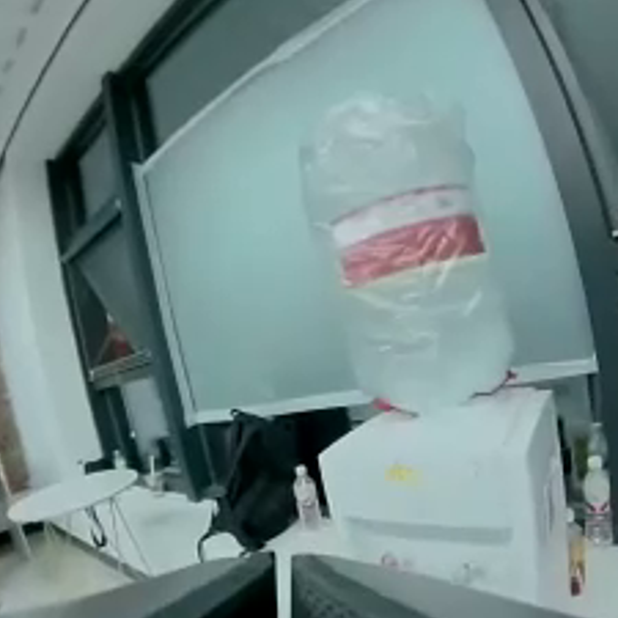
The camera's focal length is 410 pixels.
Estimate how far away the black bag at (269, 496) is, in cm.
144.6
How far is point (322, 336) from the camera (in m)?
1.444
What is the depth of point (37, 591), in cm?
199.6
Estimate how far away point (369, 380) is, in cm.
62.7
